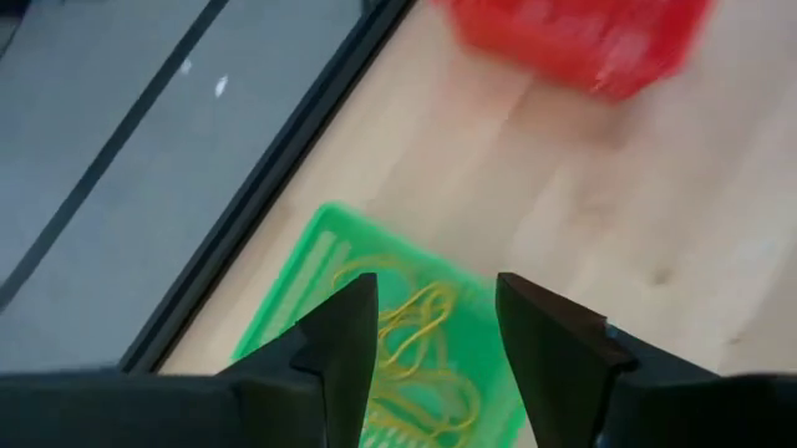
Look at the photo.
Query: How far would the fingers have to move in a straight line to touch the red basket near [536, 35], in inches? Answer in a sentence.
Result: The red basket near [536, 35] sits 8.0 in from the gripper's fingertips.
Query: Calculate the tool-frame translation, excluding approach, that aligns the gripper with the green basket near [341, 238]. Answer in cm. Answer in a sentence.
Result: The sideways and vertical offset from the gripper's axis to the green basket near [341, 238] is 4.9 cm left and 4.0 cm down.
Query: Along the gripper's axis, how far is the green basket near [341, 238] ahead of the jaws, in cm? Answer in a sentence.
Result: The forward offset of the green basket near [341, 238] from the gripper's fingertips along the gripper's axis is 14.7 cm.
